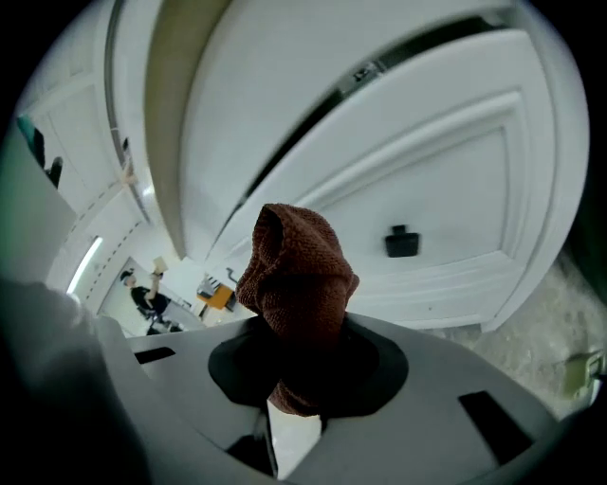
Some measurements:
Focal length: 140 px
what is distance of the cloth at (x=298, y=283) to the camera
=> 66 mm.
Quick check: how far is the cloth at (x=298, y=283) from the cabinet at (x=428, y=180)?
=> 103 mm.
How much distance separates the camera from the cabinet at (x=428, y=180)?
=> 73 mm.
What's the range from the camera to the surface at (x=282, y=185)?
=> 113 mm.
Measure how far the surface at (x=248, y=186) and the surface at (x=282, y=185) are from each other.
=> 38 mm.
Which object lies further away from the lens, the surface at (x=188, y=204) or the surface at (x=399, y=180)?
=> The surface at (x=188, y=204).
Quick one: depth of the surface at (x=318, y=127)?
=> 73 mm.
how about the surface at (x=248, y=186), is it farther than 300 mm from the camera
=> No.
